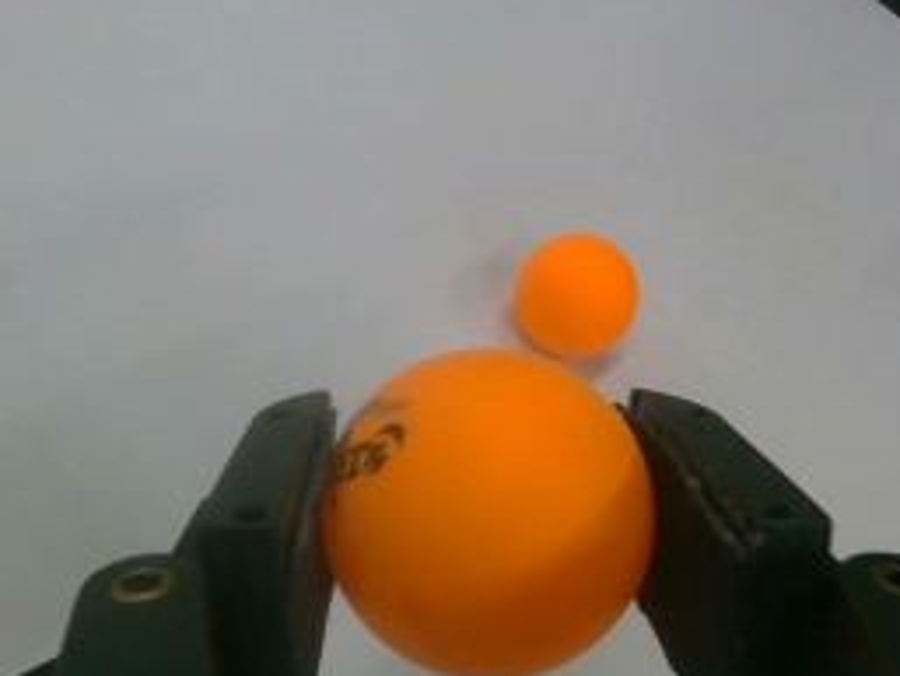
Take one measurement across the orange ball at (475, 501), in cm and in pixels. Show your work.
Physical span ~ 3.4 cm
Edge pixels: (372, 398), (607, 633)
Span in the image = sqrt((607 - 372)**2 + (633 - 398)**2) = 332 px
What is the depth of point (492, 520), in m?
0.068
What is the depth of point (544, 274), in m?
0.236
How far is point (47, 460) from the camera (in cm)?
19.7
